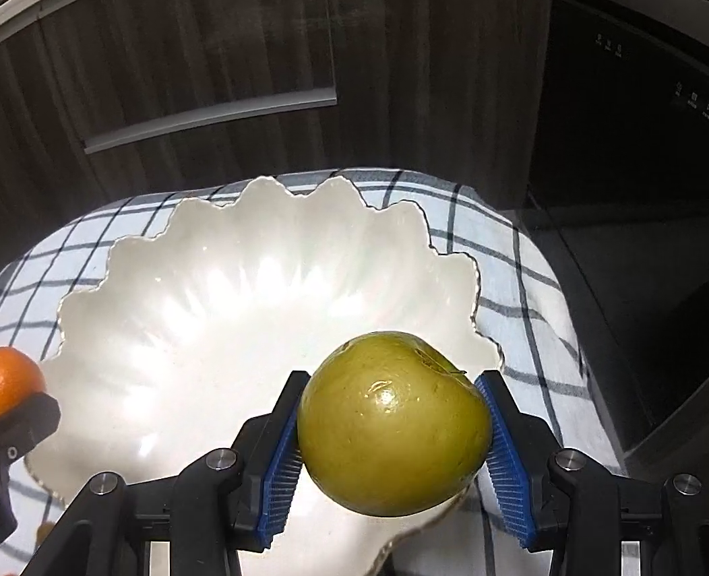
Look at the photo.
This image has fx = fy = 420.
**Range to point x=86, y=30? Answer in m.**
Looks like 0.571m.

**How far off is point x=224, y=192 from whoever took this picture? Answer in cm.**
I'd say 42.0cm.

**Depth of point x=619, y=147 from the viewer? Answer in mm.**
Roughly 477mm.

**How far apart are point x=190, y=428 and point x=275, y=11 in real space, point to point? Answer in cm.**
Just about 67.9cm.

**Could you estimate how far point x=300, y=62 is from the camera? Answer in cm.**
Around 68.4cm.

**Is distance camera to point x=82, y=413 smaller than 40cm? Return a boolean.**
true

